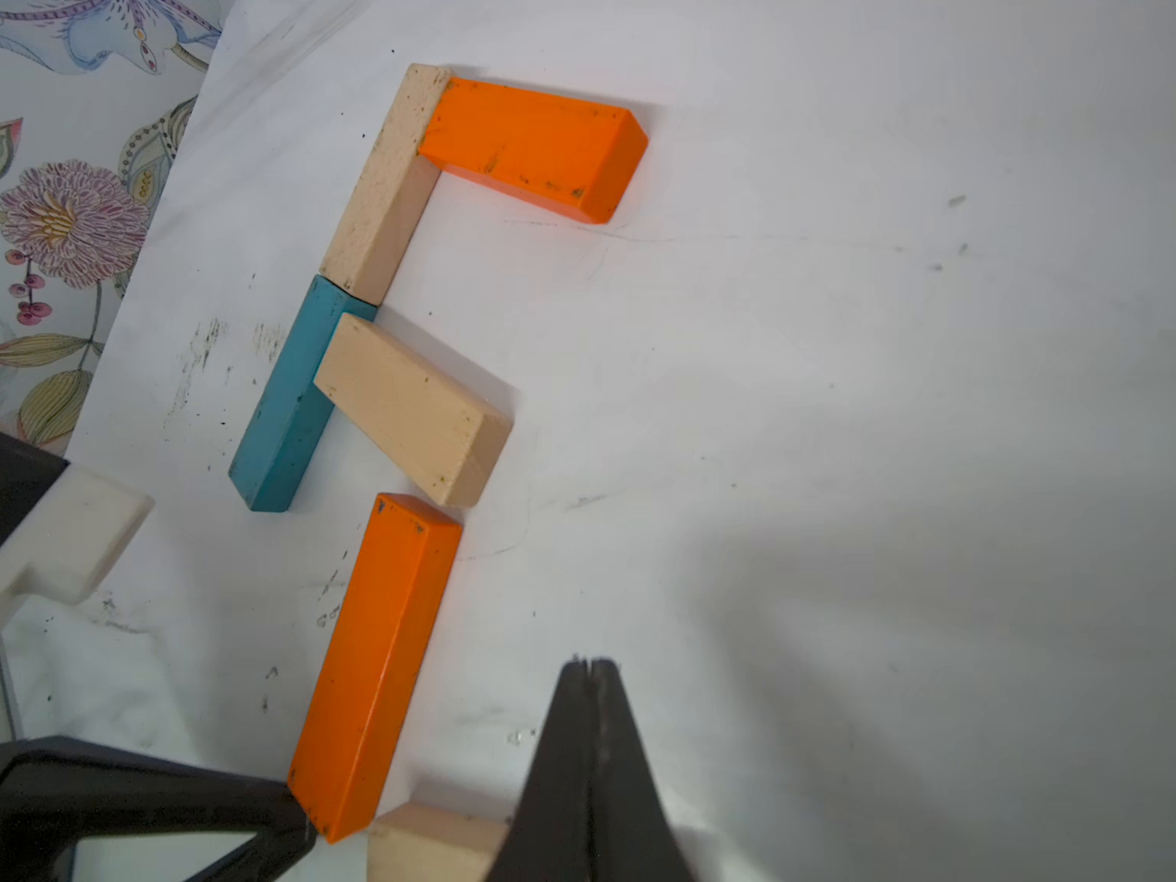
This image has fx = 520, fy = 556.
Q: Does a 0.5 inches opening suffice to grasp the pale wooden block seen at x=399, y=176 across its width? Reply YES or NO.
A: NO
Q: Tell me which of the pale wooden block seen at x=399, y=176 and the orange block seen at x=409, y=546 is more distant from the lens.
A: the pale wooden block
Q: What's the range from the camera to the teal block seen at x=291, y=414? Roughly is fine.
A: 8 inches
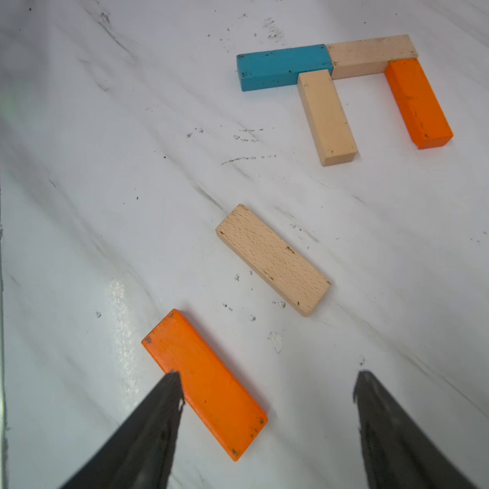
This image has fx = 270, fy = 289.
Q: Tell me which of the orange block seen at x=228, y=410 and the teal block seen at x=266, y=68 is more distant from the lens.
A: the teal block
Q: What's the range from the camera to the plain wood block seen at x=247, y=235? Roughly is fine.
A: 8 inches
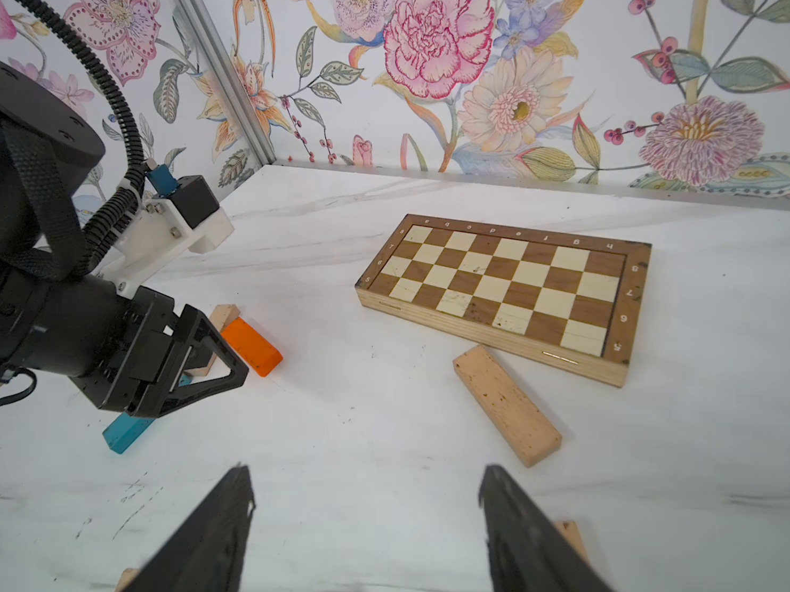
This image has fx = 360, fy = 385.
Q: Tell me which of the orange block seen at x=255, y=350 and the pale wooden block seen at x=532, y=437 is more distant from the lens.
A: the orange block
